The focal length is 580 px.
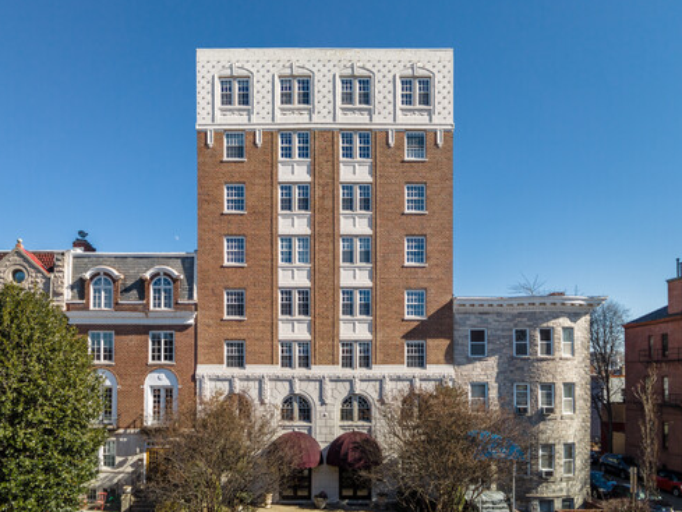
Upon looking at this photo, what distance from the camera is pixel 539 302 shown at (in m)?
35.7

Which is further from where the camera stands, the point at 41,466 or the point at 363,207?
the point at 363,207

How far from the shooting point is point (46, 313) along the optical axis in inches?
939

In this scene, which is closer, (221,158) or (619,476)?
(221,158)

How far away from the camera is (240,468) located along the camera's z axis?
25700 mm

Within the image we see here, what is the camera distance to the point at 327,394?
116 ft

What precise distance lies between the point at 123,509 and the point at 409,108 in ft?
95.7

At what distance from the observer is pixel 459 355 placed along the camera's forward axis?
35.9 metres

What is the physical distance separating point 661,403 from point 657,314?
8.49 metres

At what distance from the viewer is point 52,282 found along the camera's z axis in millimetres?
34926

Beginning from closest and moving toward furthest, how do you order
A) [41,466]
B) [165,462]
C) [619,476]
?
[41,466] → [165,462] → [619,476]

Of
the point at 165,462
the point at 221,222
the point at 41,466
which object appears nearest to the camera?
the point at 41,466

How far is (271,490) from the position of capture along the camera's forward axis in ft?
91.7

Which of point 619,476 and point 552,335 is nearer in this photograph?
point 552,335

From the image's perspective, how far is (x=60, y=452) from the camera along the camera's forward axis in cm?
2227

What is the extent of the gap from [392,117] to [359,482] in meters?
22.4

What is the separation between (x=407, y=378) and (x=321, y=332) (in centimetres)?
601

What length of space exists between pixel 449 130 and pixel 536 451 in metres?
20.3

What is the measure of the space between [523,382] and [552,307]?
4932 mm

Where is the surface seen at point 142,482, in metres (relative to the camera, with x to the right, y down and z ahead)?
(-11.63, 13.25, 33.41)

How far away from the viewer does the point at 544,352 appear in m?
35.6

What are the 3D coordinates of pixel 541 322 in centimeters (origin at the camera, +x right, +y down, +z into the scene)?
(1228, 410, 3572)

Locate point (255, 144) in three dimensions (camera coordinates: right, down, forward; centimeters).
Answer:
(-542, -709, 3663)
